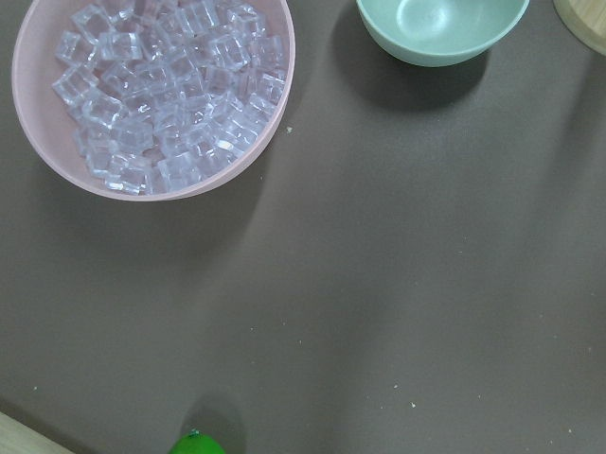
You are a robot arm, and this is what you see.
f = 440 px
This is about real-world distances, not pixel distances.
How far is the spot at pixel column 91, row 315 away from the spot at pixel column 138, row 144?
Looks like 153 mm.
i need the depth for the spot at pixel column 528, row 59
I'd estimate 373 mm.
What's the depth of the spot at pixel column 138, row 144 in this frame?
About 341 mm from the camera.
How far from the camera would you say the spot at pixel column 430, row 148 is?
369 mm from the camera.
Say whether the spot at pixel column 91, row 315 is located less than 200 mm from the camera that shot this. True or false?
false
